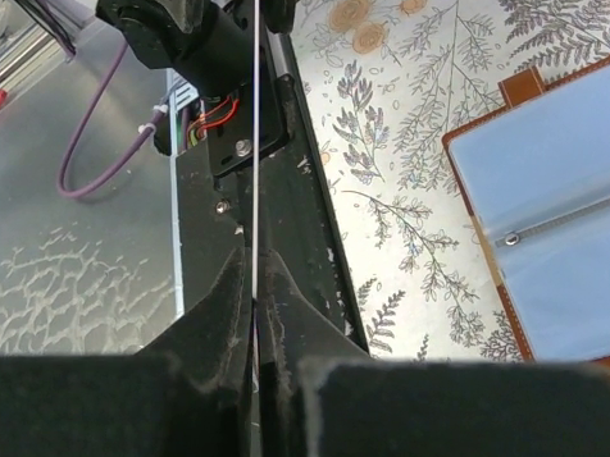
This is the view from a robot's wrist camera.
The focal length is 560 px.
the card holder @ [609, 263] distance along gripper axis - 5.2 cm
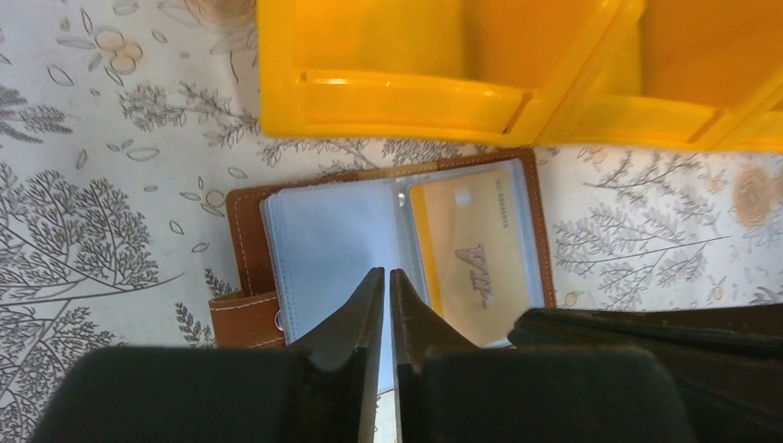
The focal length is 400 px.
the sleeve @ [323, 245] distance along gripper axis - 1.7 cm
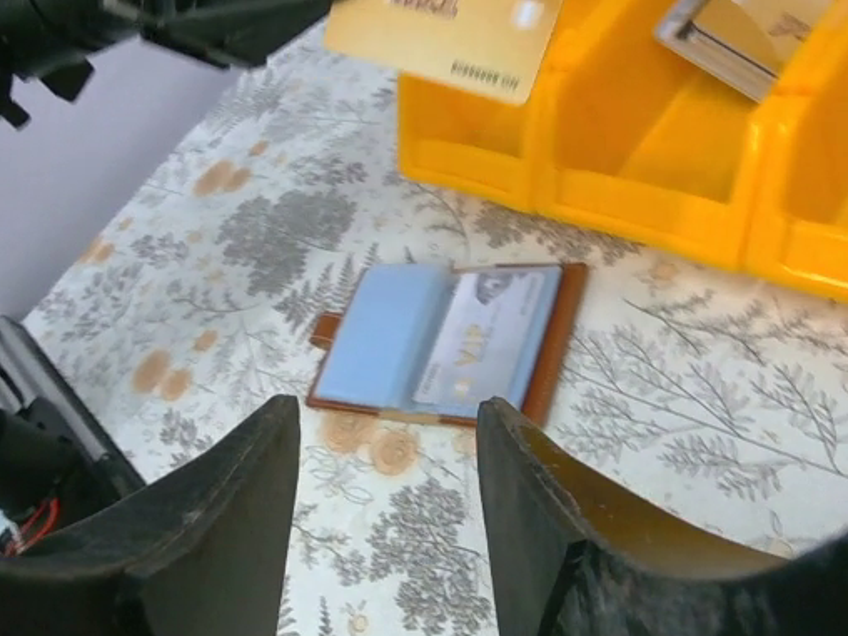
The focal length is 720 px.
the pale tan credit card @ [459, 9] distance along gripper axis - 15.2 cm
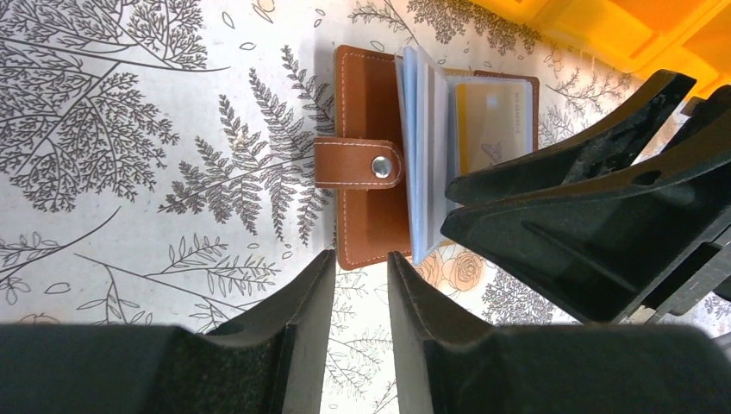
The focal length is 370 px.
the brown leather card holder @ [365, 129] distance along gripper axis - 5.9 cm
